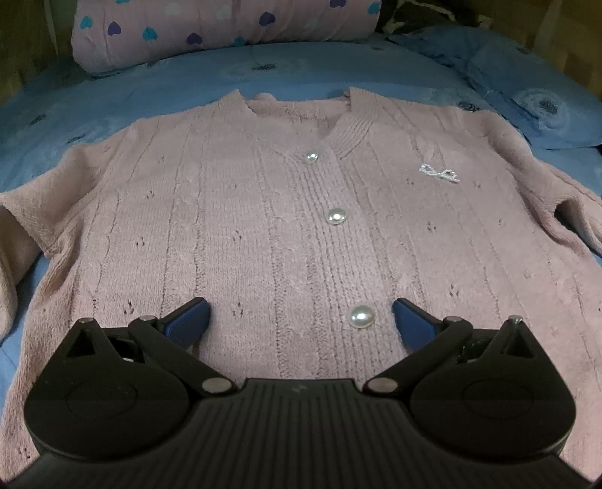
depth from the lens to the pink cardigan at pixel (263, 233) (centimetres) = 17
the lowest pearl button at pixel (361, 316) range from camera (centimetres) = 13
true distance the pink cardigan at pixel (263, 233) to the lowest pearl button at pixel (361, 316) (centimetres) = 8
